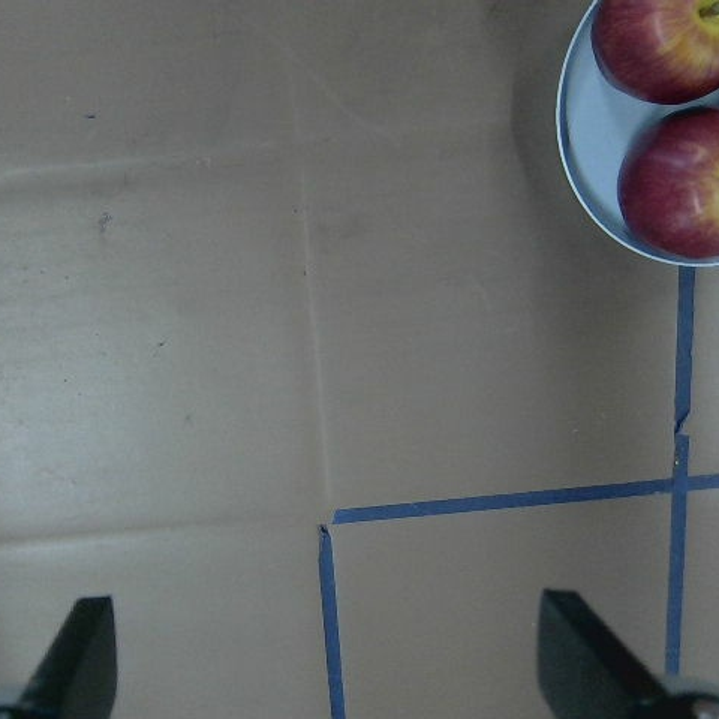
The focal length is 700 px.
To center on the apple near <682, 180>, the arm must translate right.
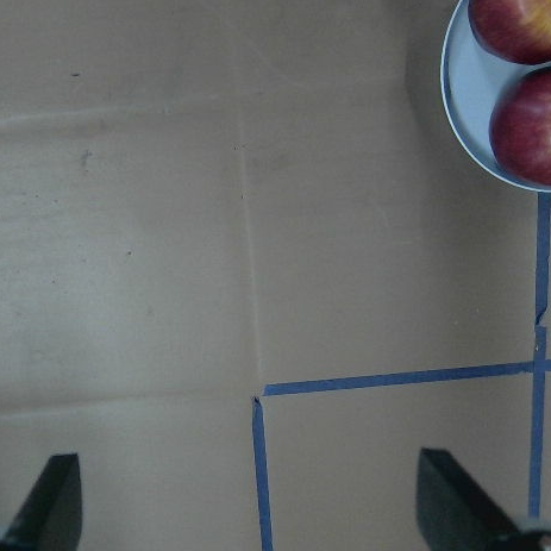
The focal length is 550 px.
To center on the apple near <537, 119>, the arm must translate right.
